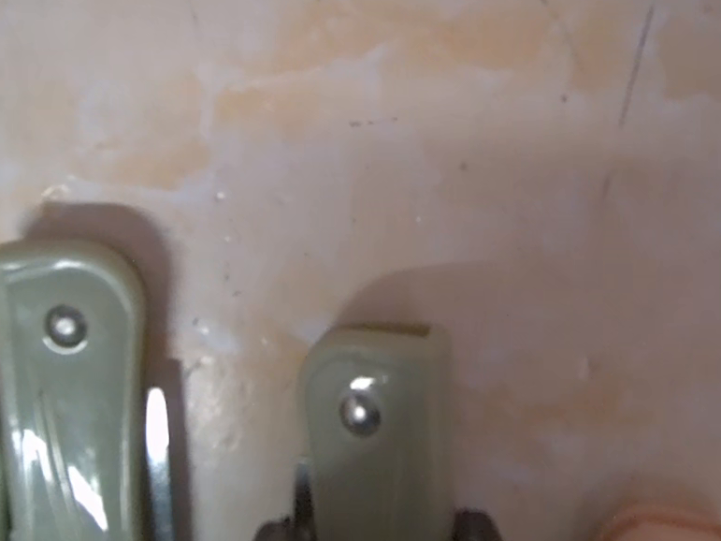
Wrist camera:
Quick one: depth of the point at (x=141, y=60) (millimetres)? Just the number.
91
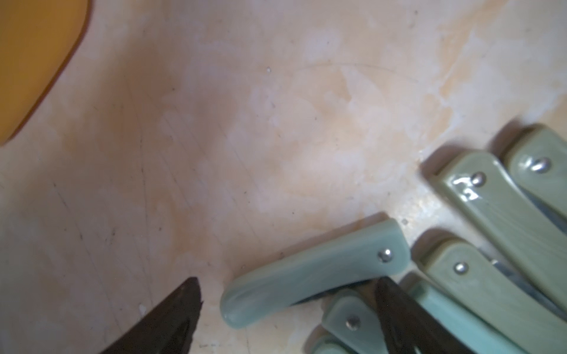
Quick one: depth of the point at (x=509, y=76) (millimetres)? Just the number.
80
